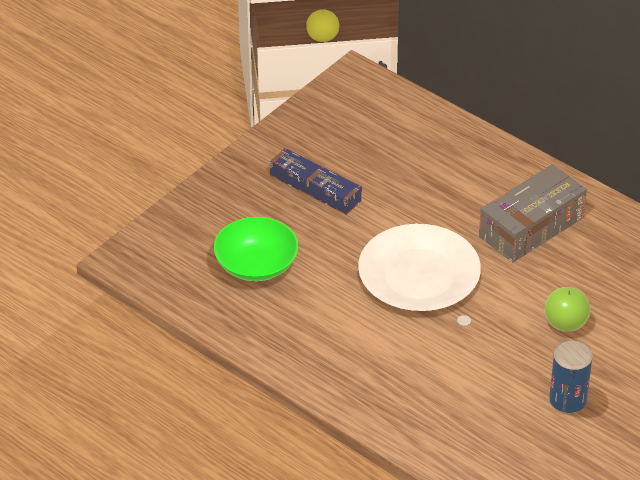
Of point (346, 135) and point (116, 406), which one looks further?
point (116, 406)

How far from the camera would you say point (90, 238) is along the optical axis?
5461mm

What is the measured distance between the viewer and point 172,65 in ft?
19.402

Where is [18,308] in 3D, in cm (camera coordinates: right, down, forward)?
(-70.2, 15.9, 529.7)

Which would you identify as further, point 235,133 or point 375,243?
point 235,133

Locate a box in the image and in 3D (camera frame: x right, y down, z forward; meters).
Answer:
(532,213), at (0.393, -0.049, 4.205)

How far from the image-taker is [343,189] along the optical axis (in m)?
4.305

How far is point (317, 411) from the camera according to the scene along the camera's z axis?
3.963 meters

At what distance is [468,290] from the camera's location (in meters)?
4.140

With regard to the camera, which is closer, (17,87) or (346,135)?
(346,135)

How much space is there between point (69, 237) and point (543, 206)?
1.608 m

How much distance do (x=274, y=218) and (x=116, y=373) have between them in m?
0.987

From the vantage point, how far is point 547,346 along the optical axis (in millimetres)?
4070

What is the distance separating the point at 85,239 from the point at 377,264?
1.421 meters

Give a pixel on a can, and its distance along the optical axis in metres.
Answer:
[570,376], 3.886 metres

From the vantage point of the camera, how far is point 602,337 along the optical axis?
408.5 cm

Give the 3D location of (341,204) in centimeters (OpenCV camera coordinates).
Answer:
(4.1, -6.7, 430.1)

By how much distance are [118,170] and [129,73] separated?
36.8 centimetres

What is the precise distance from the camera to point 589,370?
389.8 centimetres
